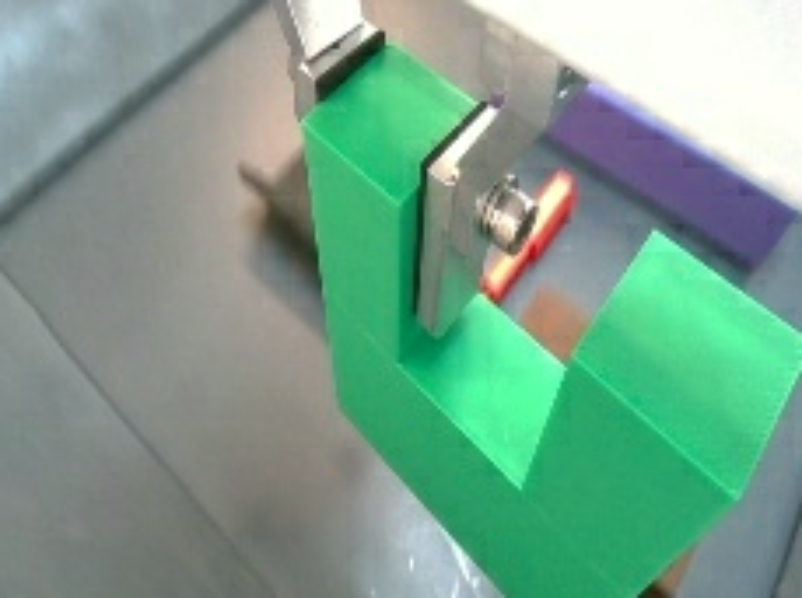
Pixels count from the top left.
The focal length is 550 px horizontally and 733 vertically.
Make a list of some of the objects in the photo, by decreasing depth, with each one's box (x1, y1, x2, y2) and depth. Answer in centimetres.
purple block: [546, 84, 795, 266], 42.0 cm
red plastic piece: [480, 171, 578, 304], 40.4 cm

